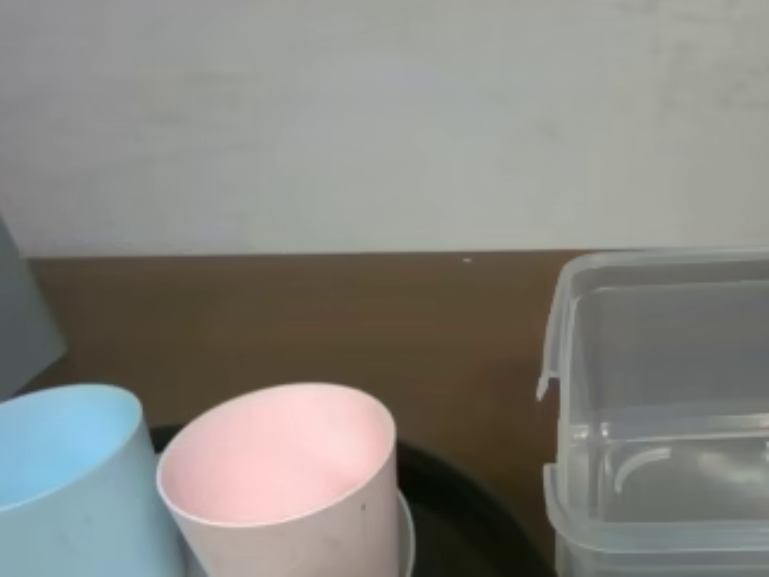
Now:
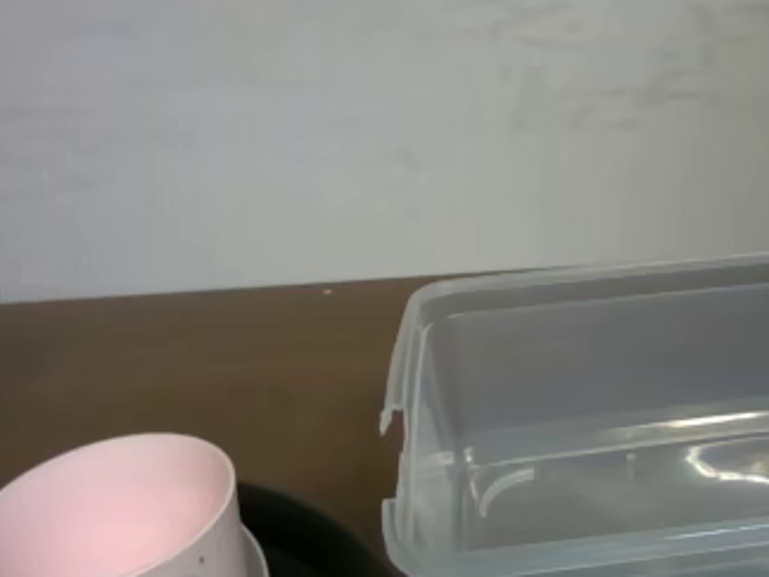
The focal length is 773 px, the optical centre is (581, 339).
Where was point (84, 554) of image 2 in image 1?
[256, 491]
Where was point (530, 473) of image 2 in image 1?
[666, 452]
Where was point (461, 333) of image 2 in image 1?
[607, 308]
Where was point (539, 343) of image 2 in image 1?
[685, 322]
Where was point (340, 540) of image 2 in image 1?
[482, 503]
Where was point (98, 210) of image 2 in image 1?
[265, 173]
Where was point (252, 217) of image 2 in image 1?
[403, 185]
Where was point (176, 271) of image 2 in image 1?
[330, 234]
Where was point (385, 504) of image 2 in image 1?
[546, 468]
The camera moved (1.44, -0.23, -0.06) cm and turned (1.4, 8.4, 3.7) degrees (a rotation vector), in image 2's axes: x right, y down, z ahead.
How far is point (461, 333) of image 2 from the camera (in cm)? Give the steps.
In image 1: (607, 308)
Lens distortion: small
Without the rotation = (607, 308) rotated by (-1.4, -8.4, -3.7) degrees = (492, 329)
Parallax in x = 492 - 461 = 31 px
Pixels from centre = 492 - 581 = -89 px
Depth = (focal length · move right - pixels from centre · move ahead) / parallax = (773 · 1.44 - (-89) · (-0.06)) / 31 = (1113.12 - 5.34) / 31 = 1107.78 / 31 = 35.7 cm
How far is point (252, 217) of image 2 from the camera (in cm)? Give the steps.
In image 1: (403, 185)
Lens distortion: small
Without the rotation = (403, 185) rotated by (-1.4, -8.4, -3.7) degrees = (270, 214)
Parallax in x = 270 - 252 = 18 px
Pixels from centre = 270 - 581 = -311 px
Depth = (focal length · move right - pixels from centre · move ahead) / parallax = (773 · 1.44 - (-311) · (-0.06)) / 18 = (1113.12 - 18.66) / 18 = 1094.46 / 18 = 60.8 cm
